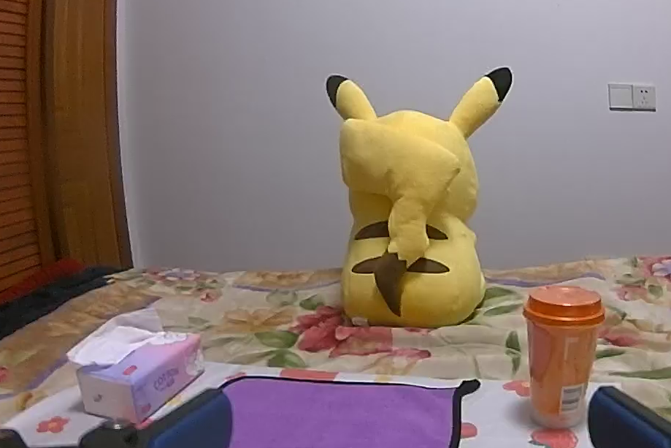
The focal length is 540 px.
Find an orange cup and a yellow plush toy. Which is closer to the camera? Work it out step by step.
Orange cup: at (566, 318), depth ~ 49.4 cm
Yellow plush toy: at (408, 166), depth ~ 81.6 cm
Compare the depths: 49.4 < 81.6
Closer to the camera: orange cup
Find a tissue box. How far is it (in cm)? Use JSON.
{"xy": [132, 387], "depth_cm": 52.1}
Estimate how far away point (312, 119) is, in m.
1.864
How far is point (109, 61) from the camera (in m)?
1.831
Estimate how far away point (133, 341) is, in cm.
59.7
